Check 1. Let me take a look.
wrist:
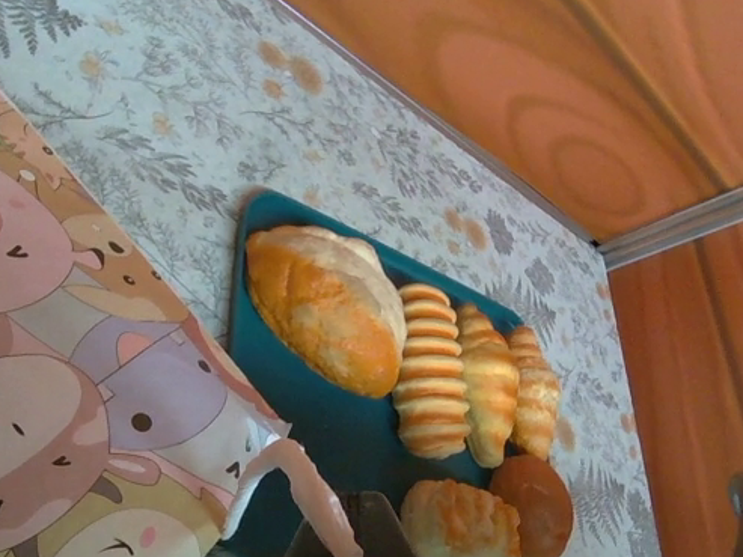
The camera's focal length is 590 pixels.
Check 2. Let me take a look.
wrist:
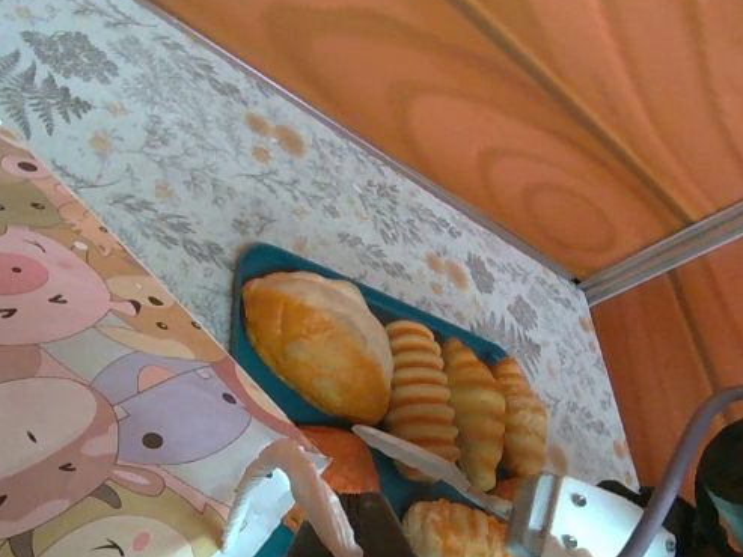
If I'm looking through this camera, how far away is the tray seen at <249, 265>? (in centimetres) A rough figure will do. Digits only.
49
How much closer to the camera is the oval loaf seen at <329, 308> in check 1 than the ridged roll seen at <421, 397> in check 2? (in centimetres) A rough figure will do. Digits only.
11
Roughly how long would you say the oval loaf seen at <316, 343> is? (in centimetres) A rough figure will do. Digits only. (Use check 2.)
15
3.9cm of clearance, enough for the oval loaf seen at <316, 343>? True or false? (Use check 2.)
False
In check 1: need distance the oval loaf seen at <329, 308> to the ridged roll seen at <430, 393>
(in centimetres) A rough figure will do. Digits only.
13
